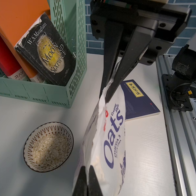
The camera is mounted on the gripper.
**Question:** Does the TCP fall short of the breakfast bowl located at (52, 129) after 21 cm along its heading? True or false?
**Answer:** False.

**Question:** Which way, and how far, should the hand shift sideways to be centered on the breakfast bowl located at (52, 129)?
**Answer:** Left 9.2 cm.

